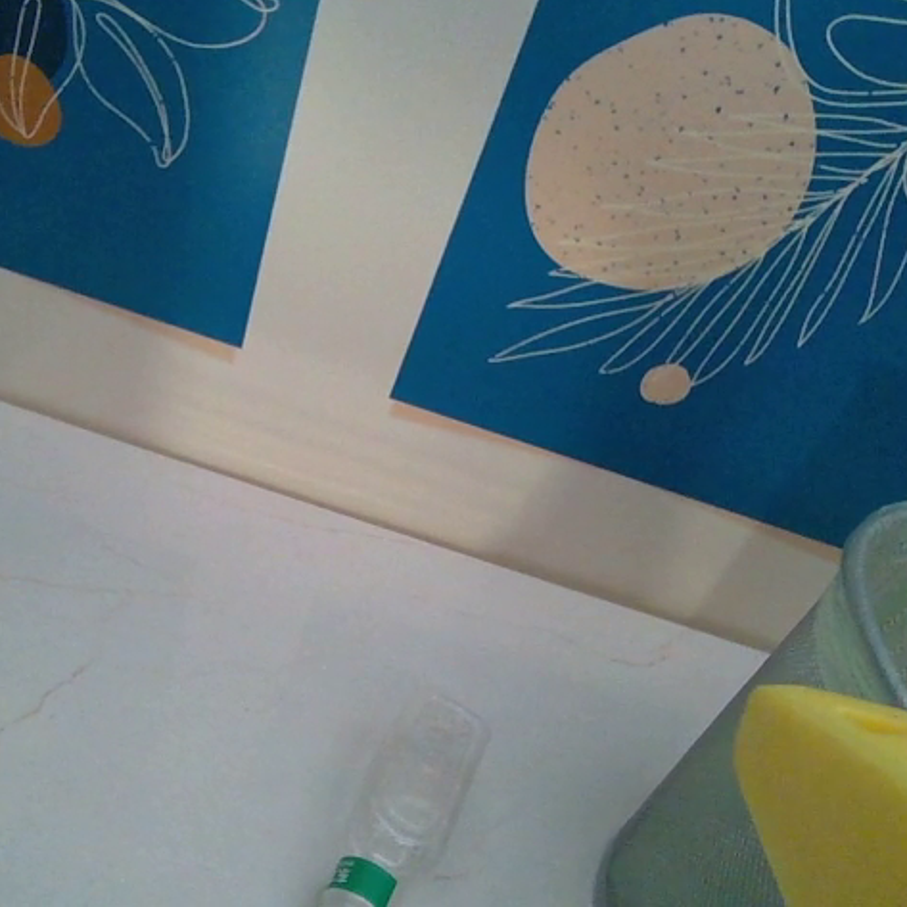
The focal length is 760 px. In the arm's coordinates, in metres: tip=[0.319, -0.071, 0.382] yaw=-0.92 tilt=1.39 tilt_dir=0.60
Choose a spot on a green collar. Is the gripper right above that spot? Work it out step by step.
Green collar: at (363, 879)
Where the gripper would land: below the image
Offset right in the image ≈ 0.100 m
Offset up in the image ≈ 0.128 m
Image right, in the arm's axes = (cos(yaw), sin(yaw)) = (cos(-0.92), sin(-0.92)) = (0.606, -0.796)
Image up, in the arm's axes = (-sin(yaw), cos(yaw)) = (0.796, 0.606)
Move = offset right * image right + offset up * image up = 0.100 * (0.606, -0.796) + 0.128 * (0.796, 0.606) = (0.162, -0.002) m
New position = tip + move = (0.319, -0.071) + (0.162, -0.002) = (0.481, -0.073) m
Length of the move = sqrt(0.162^2 + (-0.002)^2) = 0.162 m
Lined up (within 0.02 m)? 0.162 >= 0.02, so no
